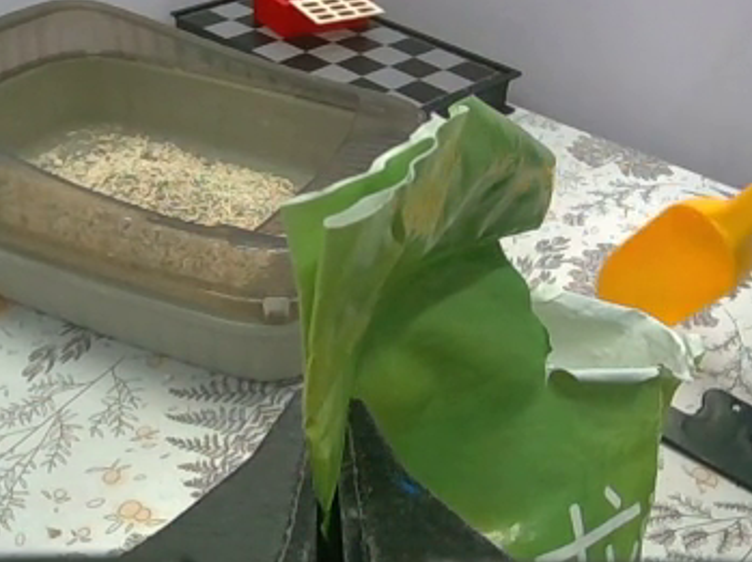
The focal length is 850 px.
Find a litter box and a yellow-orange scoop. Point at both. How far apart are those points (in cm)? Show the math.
Litter box: pixel (91, 162), depth ≈ 64.3 cm
Yellow-orange scoop: pixel (690, 259), depth ≈ 46.6 cm
Offset in the image plane ≈ 39.3 cm
Depth offset = 64.3 − 46.6 = 17.7 cm
Straight-line distance = √(offset in the image plane² + depth offset²) = √(39.3² + 17.7²) = 43.1 cm
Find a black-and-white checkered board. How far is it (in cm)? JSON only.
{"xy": [388, 57], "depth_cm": 78.2}
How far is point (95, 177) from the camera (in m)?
0.622
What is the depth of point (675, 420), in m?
0.477
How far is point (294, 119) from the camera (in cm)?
64.3
